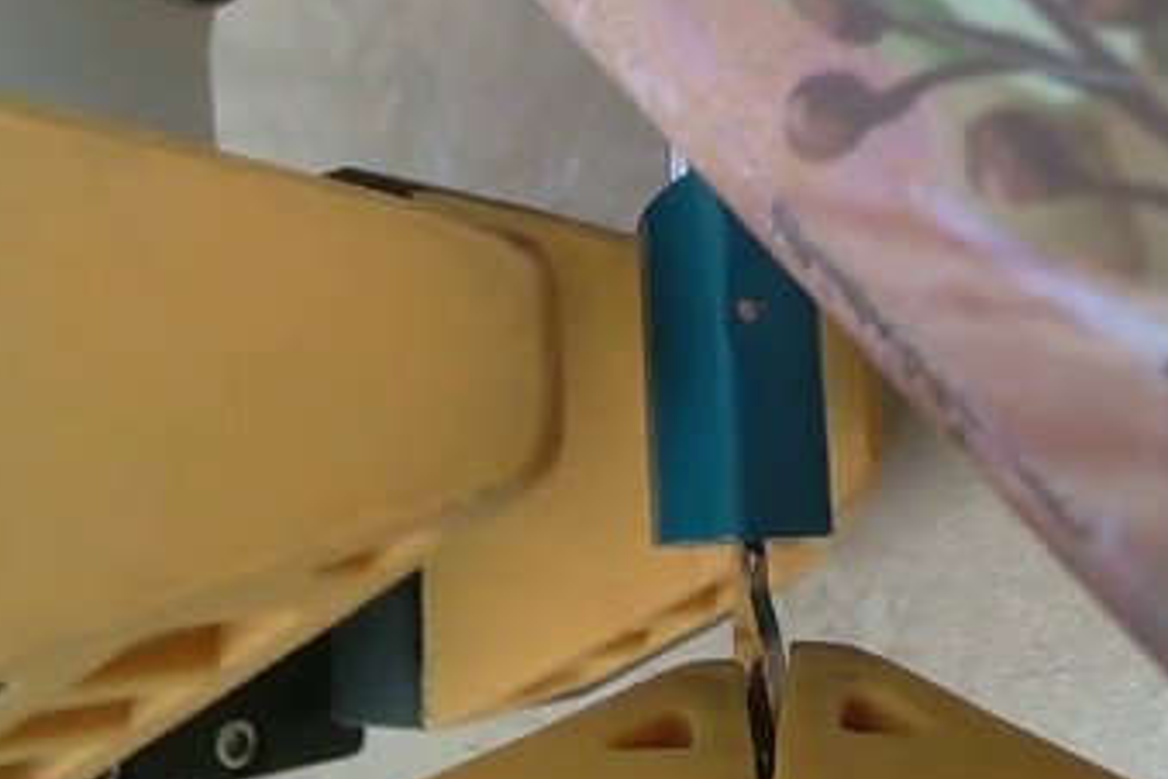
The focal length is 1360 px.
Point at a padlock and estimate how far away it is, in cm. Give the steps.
Pixel: (742, 363)
Edge pixels: (647, 363), (826, 356)
Size in pixels = √((826 − 647)² + (363 − 356)²) = 179 px
Actual size ≈ 1.2 cm
Distance = focal length × actual size / size in pixels = 1360 × 1.2 / 179 = 9.1 cm
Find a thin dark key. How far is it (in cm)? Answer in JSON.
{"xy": [763, 649], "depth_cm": 9.0}
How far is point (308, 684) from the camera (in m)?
0.15
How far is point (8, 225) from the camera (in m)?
0.08
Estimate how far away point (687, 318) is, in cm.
9.0
